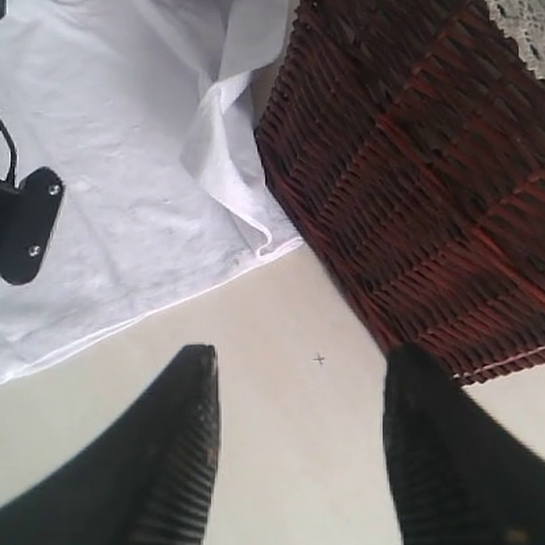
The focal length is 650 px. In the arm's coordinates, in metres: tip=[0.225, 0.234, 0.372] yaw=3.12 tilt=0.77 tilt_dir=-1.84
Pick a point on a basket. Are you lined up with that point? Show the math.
Basket: pixel (466, 219)
Going straight down, the gripper lands at: (160, 454)
Offset right in the image ≈ 0.153 m
Offset up in the image ≈ 0.128 m
Image right, in the arm's axes = (cos(yaw), sin(yaw)) = (cos(3.12), sin(3.12)) = (-1.000, 0.022)
Image up, in the arm's axes = (-sin(yaw), cos(yaw)) = (-0.022, -1.000)
Move = offset right × image right + offset up × image up = 0.153 × (-1.000, 0.022) + 0.128 × (-0.022, -1.000) = (-0.156, -0.125) m
Goal = tip + move = (0.225, 0.234) + (-0.156, -0.125) = (0.069, 0.109) m
Distance to move = √((-0.156)² + (-0.125)²) = 0.200 m
Lined up (within 0.02 m)? 0.200 ≥ 0.02, so no
